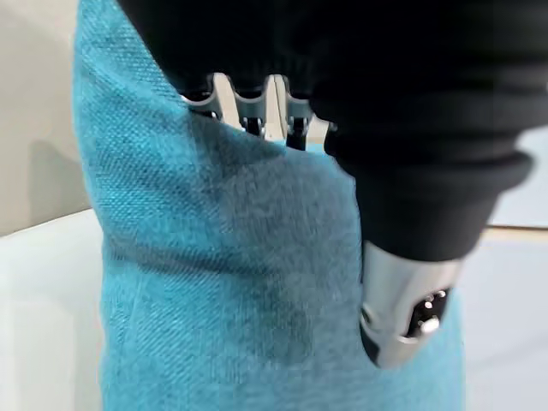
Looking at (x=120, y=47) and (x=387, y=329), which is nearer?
(x=387, y=329)

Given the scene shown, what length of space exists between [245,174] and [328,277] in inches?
2.69

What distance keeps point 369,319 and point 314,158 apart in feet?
0.262

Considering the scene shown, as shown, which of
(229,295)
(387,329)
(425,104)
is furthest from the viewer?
(229,295)

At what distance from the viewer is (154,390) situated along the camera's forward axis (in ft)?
0.371

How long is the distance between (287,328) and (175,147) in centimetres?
10.0

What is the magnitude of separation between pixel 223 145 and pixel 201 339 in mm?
89

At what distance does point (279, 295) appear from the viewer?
0.430 ft

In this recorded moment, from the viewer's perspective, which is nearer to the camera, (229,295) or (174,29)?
(174,29)

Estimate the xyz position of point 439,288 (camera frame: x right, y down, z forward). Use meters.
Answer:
(0.039, 0.019, 0.065)

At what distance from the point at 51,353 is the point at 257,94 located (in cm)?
16.1

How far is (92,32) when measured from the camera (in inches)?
4.60

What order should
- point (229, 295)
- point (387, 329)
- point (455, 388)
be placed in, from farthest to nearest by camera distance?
point (455, 388)
point (229, 295)
point (387, 329)

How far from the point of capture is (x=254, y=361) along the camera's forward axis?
12.4 centimetres

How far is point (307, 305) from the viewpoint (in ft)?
0.442

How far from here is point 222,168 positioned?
0.396 ft

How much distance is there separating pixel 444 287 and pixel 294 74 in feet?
0.218

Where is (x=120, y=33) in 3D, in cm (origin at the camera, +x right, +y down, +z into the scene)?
(-7.3, -8.0, 11.8)

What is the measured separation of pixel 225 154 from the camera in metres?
0.121

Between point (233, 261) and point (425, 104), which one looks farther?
point (233, 261)

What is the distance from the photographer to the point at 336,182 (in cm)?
13.5

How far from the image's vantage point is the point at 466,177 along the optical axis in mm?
53

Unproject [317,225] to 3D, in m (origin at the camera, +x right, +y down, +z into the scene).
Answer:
(0.018, 0.007, 0.135)
